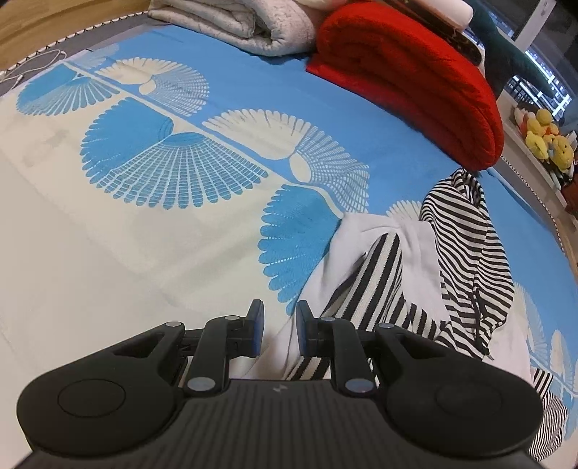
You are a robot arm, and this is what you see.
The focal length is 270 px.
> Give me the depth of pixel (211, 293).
23.9 cm
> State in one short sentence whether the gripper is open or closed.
The gripper is at least partly open, with a gap between its two jaws.
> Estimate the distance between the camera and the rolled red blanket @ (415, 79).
48.6 cm
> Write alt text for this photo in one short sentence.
A black gripper hovers over a striped and pale garment on a patterned bed with bedding piled at the far side.
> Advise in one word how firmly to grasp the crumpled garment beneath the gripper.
Gently
